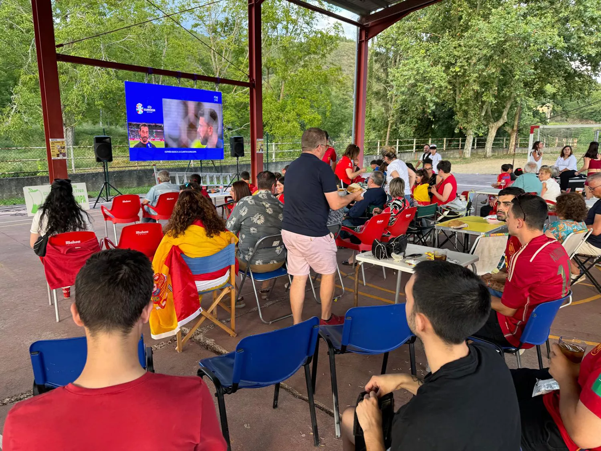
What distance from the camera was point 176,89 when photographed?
8.50 metres

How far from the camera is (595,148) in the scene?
873 cm

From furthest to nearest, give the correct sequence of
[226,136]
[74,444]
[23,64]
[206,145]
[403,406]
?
[226,136] → [23,64] → [206,145] → [403,406] → [74,444]

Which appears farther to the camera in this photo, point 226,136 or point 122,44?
point 226,136

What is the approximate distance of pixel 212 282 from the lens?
3.22 m

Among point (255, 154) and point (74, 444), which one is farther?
point (255, 154)

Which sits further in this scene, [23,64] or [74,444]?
[23,64]

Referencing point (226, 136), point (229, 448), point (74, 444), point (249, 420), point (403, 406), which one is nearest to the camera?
point (74, 444)

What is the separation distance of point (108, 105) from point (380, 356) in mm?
20172

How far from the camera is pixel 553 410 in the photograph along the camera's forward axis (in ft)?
5.00

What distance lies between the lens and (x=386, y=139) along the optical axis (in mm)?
27969

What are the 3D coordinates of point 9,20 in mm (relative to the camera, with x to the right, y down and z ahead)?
(-10563, -7434, 14469)

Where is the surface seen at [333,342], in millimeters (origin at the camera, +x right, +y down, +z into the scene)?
(193, 679, 2309)

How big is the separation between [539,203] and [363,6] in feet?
33.8

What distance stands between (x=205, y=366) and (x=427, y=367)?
66.3 inches

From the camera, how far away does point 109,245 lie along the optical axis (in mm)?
4555

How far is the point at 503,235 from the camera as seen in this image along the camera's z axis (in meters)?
3.93

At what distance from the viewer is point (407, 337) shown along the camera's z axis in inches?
93.8

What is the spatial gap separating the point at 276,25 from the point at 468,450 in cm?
2016

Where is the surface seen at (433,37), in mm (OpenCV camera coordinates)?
(7090, -10053, 21312)

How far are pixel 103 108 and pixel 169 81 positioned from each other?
345 cm

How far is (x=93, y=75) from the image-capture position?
601 inches

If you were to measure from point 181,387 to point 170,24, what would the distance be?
20.6 meters
